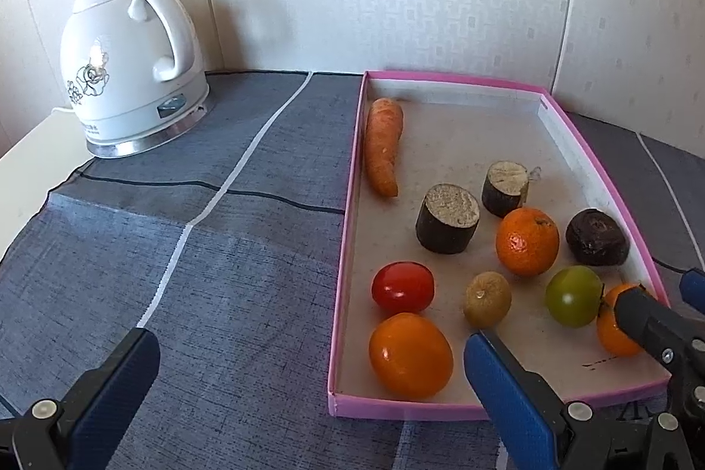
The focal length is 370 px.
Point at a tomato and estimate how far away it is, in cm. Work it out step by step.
Pixel: (402, 287)
Opposite edges: (371, 287), (434, 287)
Size in pixels = 434 - 371 = 63 px
Real size ~ 3.1 cm
Depth = focal length * real size / size in pixels = 370 * 3.1 / 63 = 18.2 cm
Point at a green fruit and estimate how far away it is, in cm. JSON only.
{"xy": [574, 292], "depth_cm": 14.6}
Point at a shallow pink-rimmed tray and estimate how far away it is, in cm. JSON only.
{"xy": [461, 123], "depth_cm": 30.1}
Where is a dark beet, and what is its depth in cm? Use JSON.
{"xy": [597, 241], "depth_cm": 17.1}
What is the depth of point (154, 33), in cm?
26.7
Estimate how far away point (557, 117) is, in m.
0.270
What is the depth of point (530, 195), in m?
0.233
